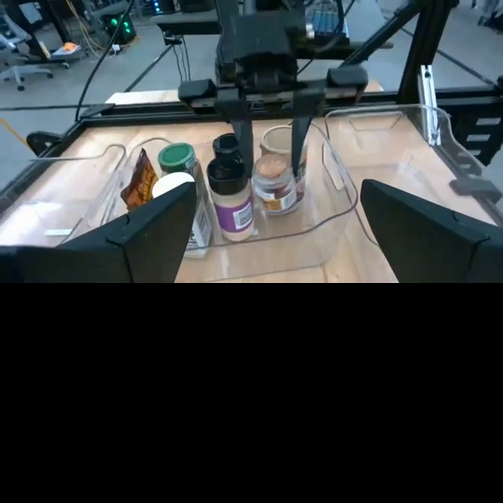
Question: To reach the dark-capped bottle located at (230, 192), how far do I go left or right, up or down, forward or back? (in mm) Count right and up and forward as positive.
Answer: -35, -89, 145

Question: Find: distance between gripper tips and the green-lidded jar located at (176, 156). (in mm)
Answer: 224

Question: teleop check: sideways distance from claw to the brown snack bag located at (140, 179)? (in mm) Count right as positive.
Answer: -133

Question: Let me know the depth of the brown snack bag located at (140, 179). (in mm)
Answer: 275

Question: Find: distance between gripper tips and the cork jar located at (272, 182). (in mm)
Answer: 123

